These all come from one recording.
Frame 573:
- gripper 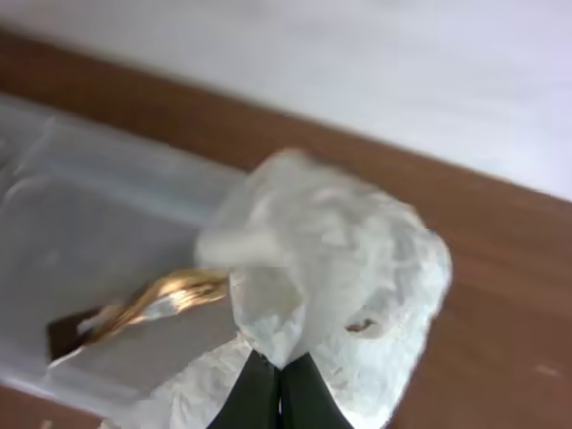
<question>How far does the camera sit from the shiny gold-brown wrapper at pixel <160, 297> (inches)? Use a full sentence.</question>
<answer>The distance from the camera to the shiny gold-brown wrapper at pixel <160, 297> comes out to 13.6 inches.</answer>
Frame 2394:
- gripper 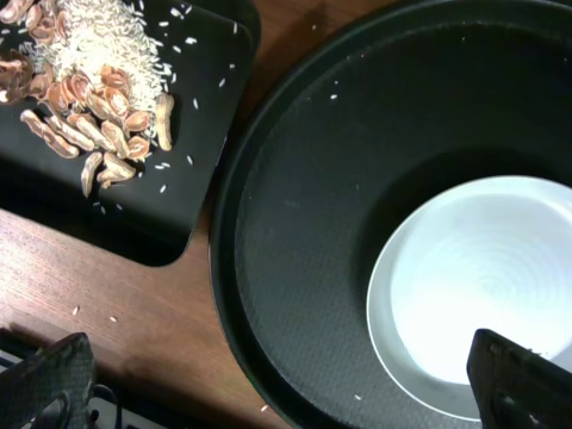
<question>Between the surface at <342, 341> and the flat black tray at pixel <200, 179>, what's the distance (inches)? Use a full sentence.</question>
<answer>The direct distance between the surface at <342, 341> and the flat black tray at pixel <200, 179> works out to 6.7 inches.</answer>
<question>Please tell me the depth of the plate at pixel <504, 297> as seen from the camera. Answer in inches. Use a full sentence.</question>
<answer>The camera is separated from the plate at pixel <504, 297> by 11.6 inches.</answer>
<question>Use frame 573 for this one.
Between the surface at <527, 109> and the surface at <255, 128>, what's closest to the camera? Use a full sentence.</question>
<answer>Of the surface at <527, 109> and the surface at <255, 128>, nearest the camera position is the surface at <527, 109>.</answer>
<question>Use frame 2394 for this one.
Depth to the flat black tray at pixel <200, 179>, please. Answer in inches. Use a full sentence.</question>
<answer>Relative to the camera, the flat black tray at pixel <200, 179> sits at a depth of 11.6 inches.</answer>
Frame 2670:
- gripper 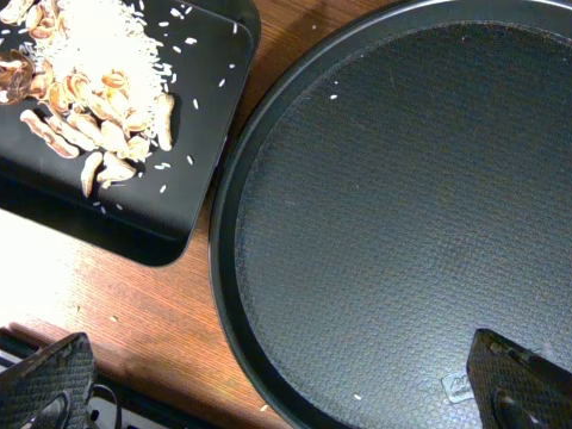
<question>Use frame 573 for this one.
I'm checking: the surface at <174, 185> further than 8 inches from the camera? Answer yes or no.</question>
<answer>yes</answer>
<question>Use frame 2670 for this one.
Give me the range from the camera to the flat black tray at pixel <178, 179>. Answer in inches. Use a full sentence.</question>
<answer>In camera coordinates, the flat black tray at pixel <178, 179> has a depth of 11.6 inches.</answer>
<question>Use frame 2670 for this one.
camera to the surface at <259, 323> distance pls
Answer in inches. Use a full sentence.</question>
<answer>The estimated depth of the surface at <259, 323> from the camera is 12.3 inches.</answer>
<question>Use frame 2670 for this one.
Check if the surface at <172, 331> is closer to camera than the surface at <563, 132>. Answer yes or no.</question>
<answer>no</answer>
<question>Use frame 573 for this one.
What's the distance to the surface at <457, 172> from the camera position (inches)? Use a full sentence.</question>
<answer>Along the camera's viewing axis, the surface at <457, 172> is 18.8 inches out.</answer>
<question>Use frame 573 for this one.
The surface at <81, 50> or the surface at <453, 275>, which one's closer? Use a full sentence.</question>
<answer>In the comparison between the surface at <453, 275> and the surface at <81, 50>, the closer to the camera is the surface at <453, 275>.</answer>
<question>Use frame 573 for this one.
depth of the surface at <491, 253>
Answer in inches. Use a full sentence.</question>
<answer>Seen from the camera, the surface at <491, 253> lies at a depth of 17.0 inches.</answer>
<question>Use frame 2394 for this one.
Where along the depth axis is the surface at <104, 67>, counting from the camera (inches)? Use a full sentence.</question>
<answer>Relative to the camera, the surface at <104, 67> sits at a depth of 11.0 inches.</answer>
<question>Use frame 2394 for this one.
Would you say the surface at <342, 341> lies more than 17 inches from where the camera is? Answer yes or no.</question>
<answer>no</answer>
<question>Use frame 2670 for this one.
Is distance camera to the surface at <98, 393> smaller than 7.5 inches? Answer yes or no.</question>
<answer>no</answer>
